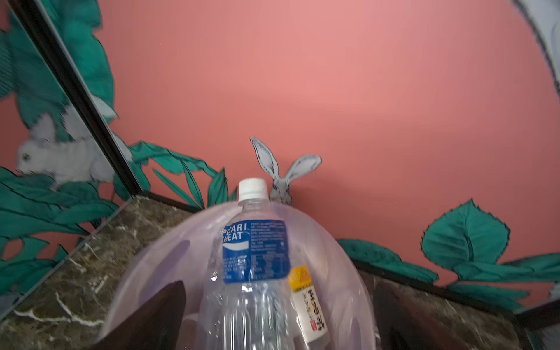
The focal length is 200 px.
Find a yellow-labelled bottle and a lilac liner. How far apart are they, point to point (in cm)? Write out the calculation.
Yellow-labelled bottle: pixel (305, 302), depth: about 26.7 cm
Lilac liner: pixel (183, 245), depth: about 25.5 cm
Difference across the image: about 17.8 cm
Depth difference = 26.7 - 25.5 = 1.2 cm
Total distance = sqrt(difference across the image^2 + depth difference^2) = sqrt(17.8^2 + 1.2^2) = 17.8 cm
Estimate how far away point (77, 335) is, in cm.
41.2
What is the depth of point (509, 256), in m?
0.418
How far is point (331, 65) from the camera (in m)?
0.316
